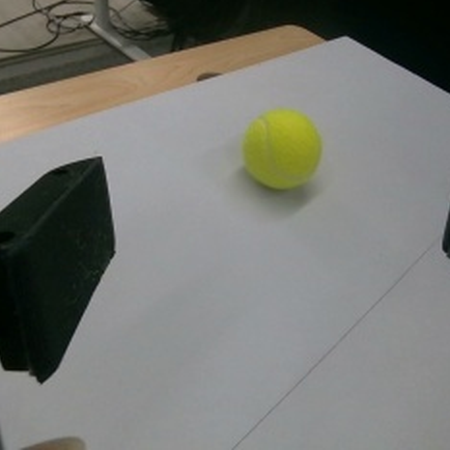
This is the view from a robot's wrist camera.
- 0.1 m: is the tennis ball wider than that?
- no
- What distance separates the tennis ball from the camera?
- 0.326 m
